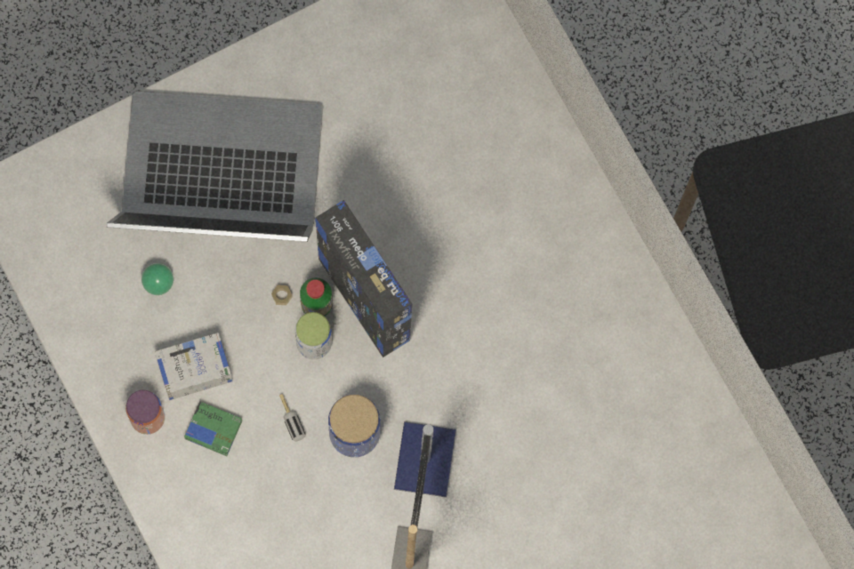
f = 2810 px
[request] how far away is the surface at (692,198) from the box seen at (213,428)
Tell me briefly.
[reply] Best guess: 118 centimeters.
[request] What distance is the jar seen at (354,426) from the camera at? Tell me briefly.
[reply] 475 centimeters or so.
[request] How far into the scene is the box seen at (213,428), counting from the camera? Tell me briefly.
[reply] It's about 486 centimeters away.
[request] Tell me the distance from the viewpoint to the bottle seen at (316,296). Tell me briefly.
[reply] I'd estimate 483 centimeters.
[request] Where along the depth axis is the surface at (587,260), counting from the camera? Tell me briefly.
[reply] About 497 centimeters from the camera.
